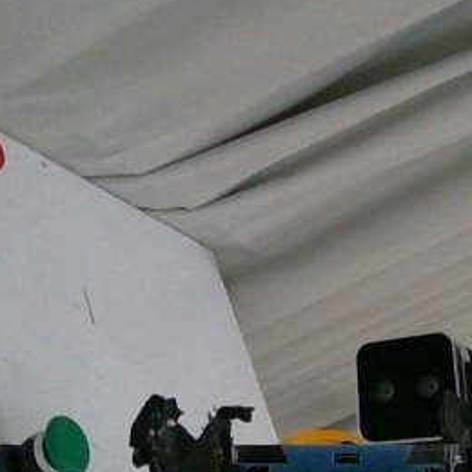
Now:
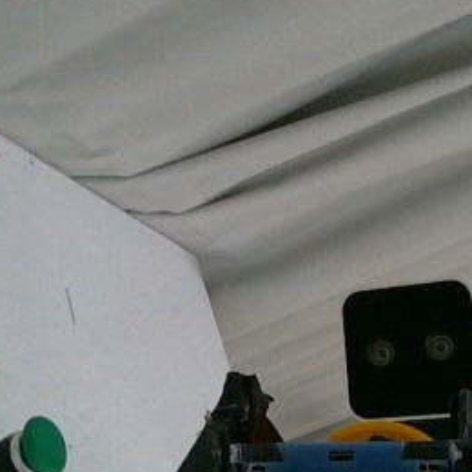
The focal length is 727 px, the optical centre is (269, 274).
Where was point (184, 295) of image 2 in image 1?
[201, 290]
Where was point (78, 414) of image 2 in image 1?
[101, 413]
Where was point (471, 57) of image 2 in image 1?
out of view
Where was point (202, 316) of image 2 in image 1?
[220, 311]
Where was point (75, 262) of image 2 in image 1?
[91, 262]
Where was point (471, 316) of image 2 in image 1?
moved
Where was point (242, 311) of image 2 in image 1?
[261, 303]
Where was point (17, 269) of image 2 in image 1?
[34, 271]
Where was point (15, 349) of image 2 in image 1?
[35, 350]
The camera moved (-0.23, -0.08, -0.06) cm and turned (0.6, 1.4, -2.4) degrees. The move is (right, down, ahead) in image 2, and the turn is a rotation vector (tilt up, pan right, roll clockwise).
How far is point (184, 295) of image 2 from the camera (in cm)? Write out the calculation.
In image 1: (201, 290)
Lens distortion: small
Without the rotation = (201, 290) rotated by (-0.6, -1.4, 2.4) degrees = (182, 294)
Parallax in x = 182 - 184 = -2 px, too small to triangulate
Depth by eye ≈ 100.2 cm
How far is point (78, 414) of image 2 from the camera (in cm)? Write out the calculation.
In image 1: (101, 413)
Lens distortion: small
Without the rotation = (101, 413) rotated by (-0.6, -1.4, 2.4) degrees = (76, 414)
Parallax in x = 76 - 78 = -2 px, too small to triangulate
Depth by eye ≈ 61.1 cm
